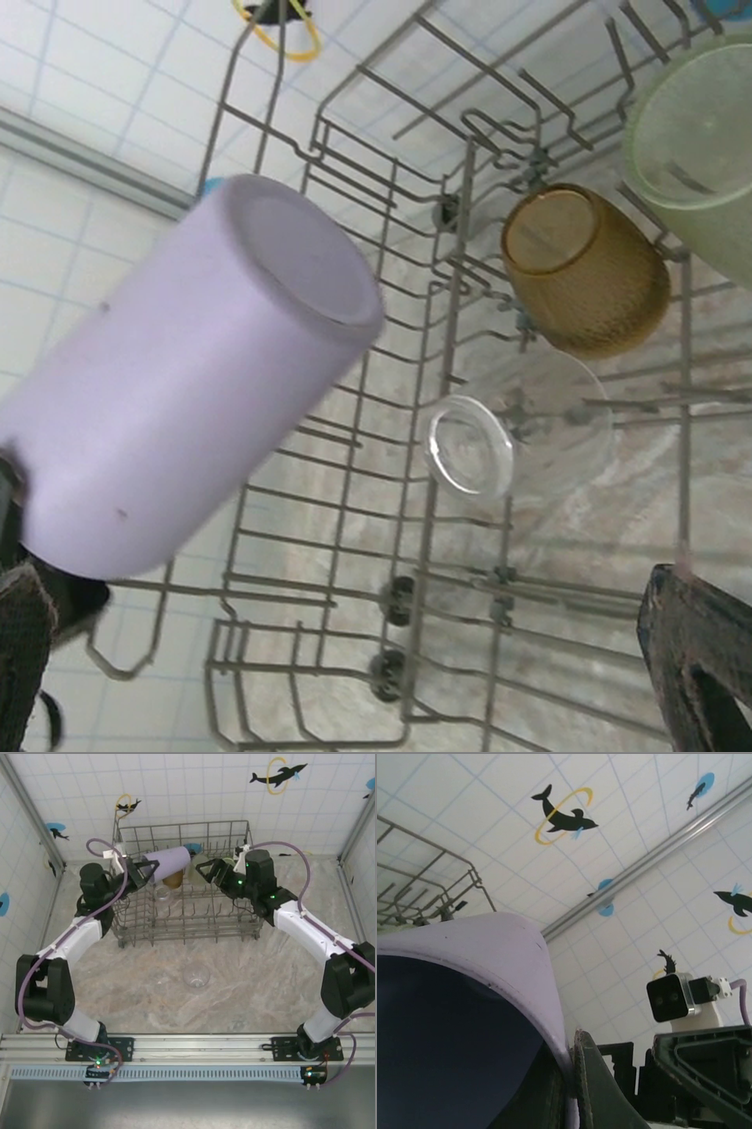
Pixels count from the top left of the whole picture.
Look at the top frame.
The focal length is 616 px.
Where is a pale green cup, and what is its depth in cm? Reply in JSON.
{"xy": [740, 157], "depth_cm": 19.2}
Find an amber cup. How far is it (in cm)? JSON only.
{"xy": [584, 270], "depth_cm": 27.7}
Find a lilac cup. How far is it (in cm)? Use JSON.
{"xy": [191, 376], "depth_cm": 15.8}
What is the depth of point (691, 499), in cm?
32.0
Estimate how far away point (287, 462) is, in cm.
71.7
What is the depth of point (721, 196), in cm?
19.5
